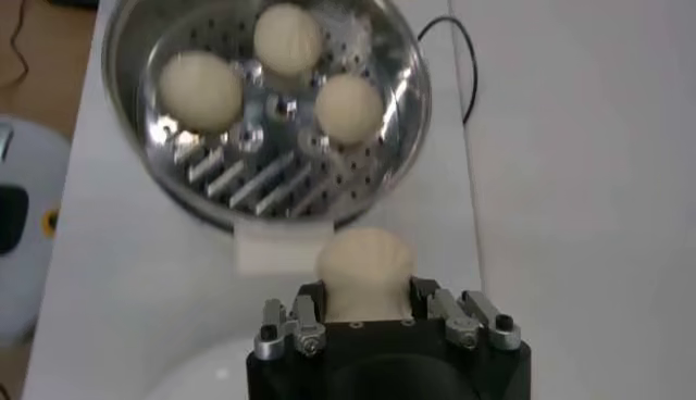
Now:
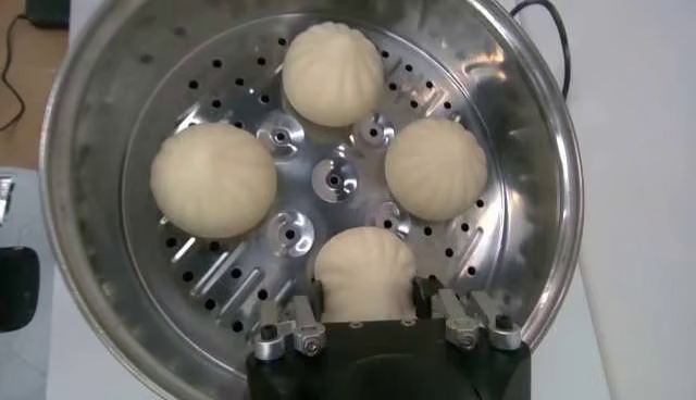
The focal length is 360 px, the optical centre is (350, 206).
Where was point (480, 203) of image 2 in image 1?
[379, 137]
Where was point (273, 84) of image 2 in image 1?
[249, 42]
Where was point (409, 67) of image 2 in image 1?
[343, 46]
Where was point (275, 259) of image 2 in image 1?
[235, 149]
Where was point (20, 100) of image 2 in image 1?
[23, 63]
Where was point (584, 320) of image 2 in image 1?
[475, 265]
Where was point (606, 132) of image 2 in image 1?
[510, 129]
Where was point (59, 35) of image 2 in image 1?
[69, 12]
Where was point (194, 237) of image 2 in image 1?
[183, 128]
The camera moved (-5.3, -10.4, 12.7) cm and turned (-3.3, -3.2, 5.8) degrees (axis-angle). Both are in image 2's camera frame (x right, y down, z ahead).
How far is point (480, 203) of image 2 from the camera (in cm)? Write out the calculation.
Same point in image 1: (379, 137)
Lens distortion: small
Corrected for the turn = (379, 137) rotated by (3.3, 3.2, -5.8) degrees = (391, 111)
Disparity in y = 111 - 203 = -92 px
Pixels from centre = 111 - 206 = -95 px
Depth = (focal length * move down - pixels from centre * move ahead) / disparity = (360 * (-10.4) - (-95) * 12.7) / (-92) = (-3744 - (-1206.5)) / (-92) = -2537.5 / (-92) = 27.6 cm
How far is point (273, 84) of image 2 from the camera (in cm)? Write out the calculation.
Same point in image 1: (249, 42)
Lens distortion: small
Corrected for the turn = (249, 42) rotated by (3.3, 3.2, -5.8) degrees = (251, 29)
Disparity in y = 29 - 84 = -55 px
Pixels from centre = 29 - 206 = -177 px
Depth = (focal length * move down - pixels from centre * move ahead) / disparity = (360 * (-10.4) - (-177) * 12.7) / (-55) = (-3744 - (-2247.9)) / (-55) = -1496.1 / (-55) = 27.2 cm
